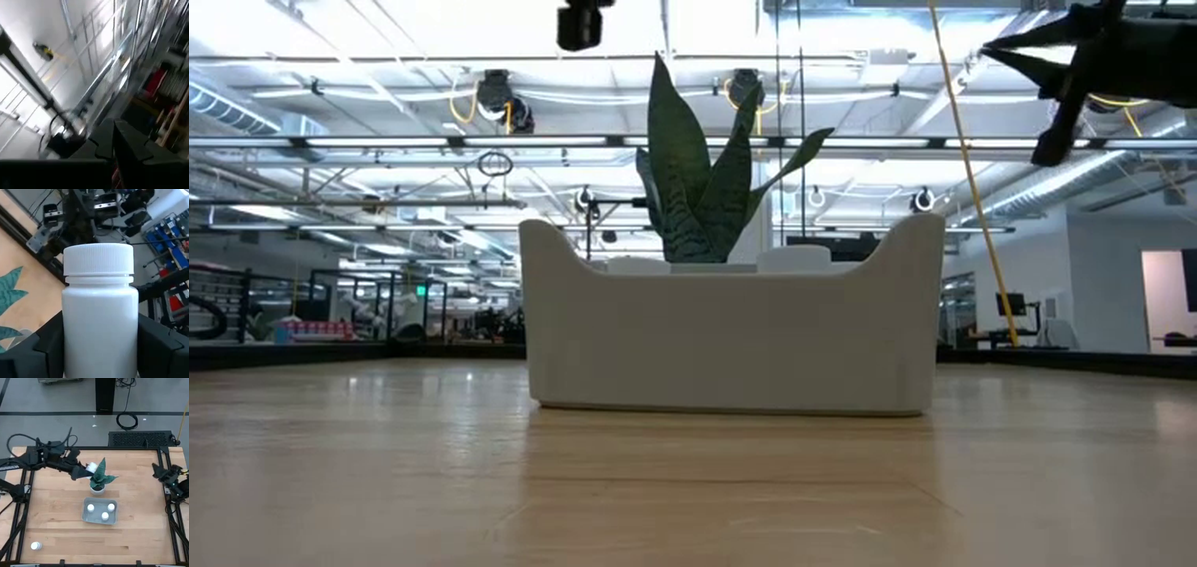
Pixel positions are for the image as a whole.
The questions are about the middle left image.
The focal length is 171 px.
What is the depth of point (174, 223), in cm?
486.3
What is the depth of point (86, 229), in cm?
43.3
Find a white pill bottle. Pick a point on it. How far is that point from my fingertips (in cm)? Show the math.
Where the fingertips would meet: at (94, 315), depth ≈ 11.0 cm
White pill bottle: at (99, 304), depth ≈ 7.5 cm
Ahead = object depth − fingertip depth = 7.5 − 11.0 = -3.5 cm
Right of the fingertips ≈ -0.1 cm
Down from the fingertips ≈ -1.0 cm
Straight-line distance = √(ahead² + right² + down²) = √((-3.5)² + (-0.1)² + (-1.0)²) = 3.6 cm
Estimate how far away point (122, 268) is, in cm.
7.9
